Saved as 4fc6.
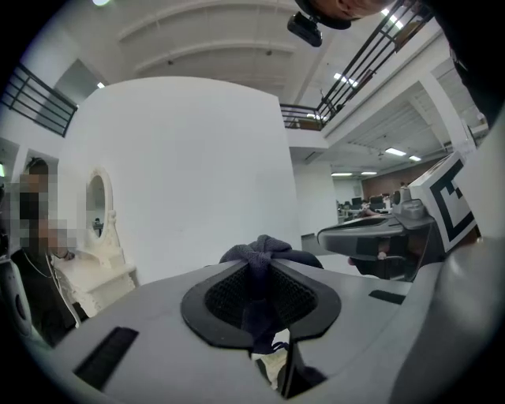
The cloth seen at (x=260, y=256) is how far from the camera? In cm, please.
10.2 cm
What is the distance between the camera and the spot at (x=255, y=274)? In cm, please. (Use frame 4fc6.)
9.8 cm
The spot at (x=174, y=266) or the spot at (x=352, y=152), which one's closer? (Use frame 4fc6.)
The spot at (x=174, y=266)
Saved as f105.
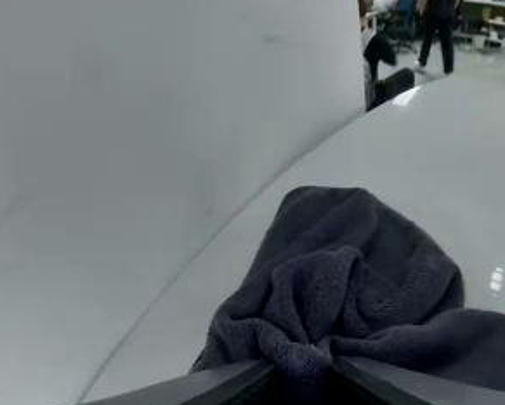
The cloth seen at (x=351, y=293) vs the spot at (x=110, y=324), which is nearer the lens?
The cloth seen at (x=351, y=293)
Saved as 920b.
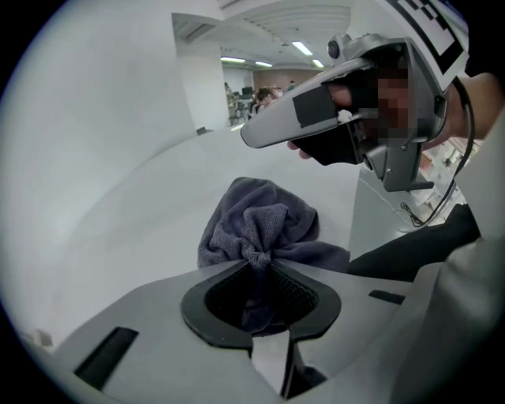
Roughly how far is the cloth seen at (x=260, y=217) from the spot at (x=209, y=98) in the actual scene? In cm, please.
395.4 cm
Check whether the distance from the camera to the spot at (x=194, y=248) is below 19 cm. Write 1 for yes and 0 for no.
1
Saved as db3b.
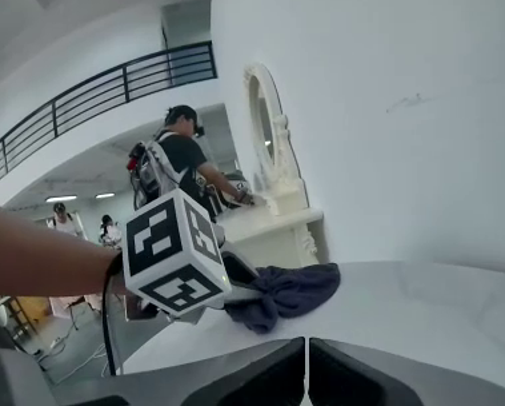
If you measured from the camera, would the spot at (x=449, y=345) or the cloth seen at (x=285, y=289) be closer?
The spot at (x=449, y=345)
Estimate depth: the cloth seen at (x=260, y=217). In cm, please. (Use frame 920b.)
11.6 cm
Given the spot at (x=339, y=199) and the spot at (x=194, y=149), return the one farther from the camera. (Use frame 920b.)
The spot at (x=194, y=149)
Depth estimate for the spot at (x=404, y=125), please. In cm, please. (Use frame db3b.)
31.0 cm
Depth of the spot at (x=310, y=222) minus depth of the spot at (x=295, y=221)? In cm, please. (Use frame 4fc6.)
286.1 cm
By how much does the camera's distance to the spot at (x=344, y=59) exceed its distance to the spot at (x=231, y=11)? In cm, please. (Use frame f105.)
12.1 cm
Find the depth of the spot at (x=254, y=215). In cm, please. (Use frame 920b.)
11.7 cm
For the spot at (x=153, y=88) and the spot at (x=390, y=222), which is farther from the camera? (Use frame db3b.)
The spot at (x=153, y=88)
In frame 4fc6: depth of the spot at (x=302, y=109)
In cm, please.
272.0 cm
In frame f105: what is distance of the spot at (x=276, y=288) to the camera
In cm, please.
11.0 cm
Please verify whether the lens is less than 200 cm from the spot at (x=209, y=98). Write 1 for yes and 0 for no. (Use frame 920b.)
0
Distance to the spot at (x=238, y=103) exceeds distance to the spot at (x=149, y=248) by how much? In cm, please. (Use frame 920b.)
323.8 cm
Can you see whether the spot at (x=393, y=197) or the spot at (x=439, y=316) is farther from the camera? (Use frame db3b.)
The spot at (x=393, y=197)
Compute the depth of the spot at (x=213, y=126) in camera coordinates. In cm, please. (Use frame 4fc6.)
76.7 cm
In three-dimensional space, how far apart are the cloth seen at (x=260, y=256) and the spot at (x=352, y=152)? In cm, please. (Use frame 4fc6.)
441.4 cm
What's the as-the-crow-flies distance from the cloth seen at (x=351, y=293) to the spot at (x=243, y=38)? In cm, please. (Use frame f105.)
16.7 cm
